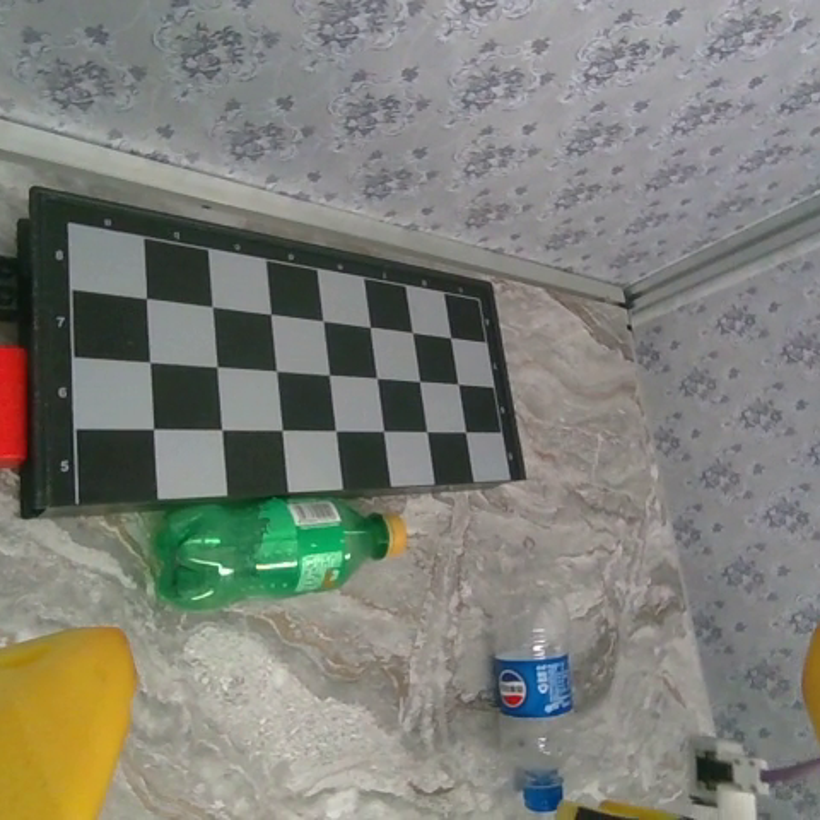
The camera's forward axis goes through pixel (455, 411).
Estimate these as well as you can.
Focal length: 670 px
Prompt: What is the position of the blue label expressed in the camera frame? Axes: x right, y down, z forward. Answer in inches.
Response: [2.3, 8.1, 19.6]

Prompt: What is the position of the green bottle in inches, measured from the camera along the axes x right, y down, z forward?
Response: [-5.0, 3.1, 14.6]

